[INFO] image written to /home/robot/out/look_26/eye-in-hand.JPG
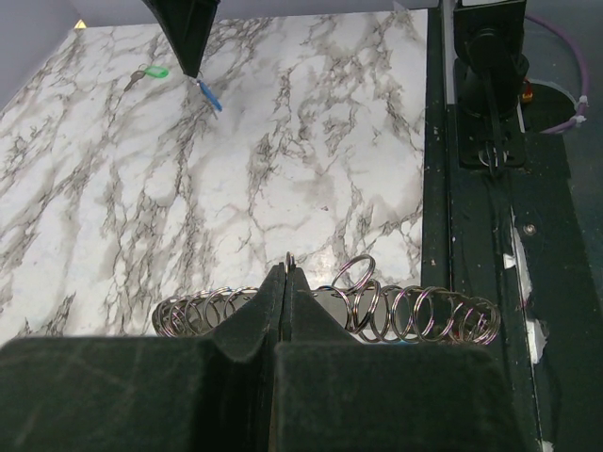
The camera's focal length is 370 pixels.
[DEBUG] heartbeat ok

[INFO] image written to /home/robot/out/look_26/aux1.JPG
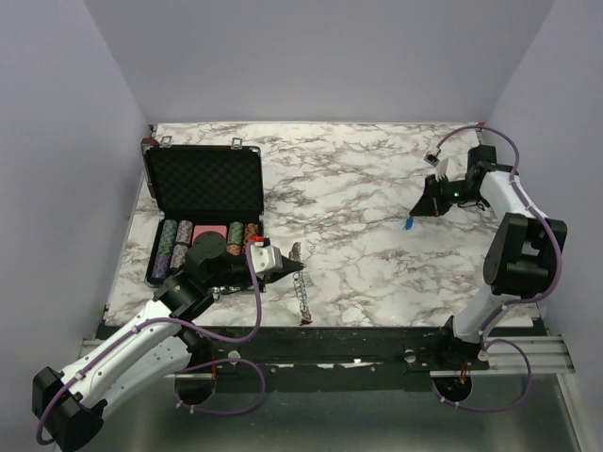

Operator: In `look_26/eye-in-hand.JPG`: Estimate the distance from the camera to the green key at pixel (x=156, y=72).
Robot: 62.7 centimeters.
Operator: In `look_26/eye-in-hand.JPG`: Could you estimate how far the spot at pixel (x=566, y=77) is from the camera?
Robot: 47.9 centimeters.
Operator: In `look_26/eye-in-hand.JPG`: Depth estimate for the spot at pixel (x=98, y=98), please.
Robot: 61.4 centimeters.
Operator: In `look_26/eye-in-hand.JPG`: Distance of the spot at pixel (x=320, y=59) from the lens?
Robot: 58.0 centimeters.
